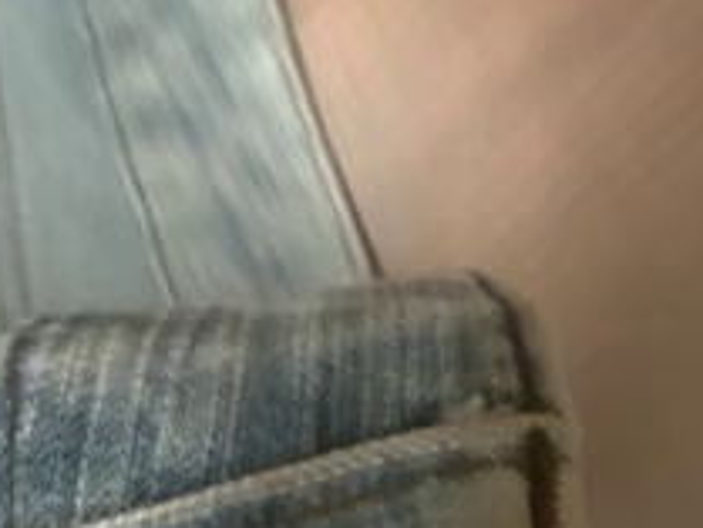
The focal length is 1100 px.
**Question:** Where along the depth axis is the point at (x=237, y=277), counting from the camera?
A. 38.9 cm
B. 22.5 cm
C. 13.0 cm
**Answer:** B. 22.5 cm

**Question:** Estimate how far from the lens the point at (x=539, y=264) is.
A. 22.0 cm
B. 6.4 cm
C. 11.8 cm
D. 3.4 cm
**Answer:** A. 22.0 cm

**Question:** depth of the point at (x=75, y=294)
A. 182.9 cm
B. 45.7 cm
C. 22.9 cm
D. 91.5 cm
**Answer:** C. 22.9 cm

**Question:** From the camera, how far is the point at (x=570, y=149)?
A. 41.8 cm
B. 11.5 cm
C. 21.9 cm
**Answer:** C. 21.9 cm

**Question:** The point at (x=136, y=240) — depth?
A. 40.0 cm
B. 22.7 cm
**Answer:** B. 22.7 cm

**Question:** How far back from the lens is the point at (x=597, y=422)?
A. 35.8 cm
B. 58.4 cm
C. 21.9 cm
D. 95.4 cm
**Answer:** C. 21.9 cm

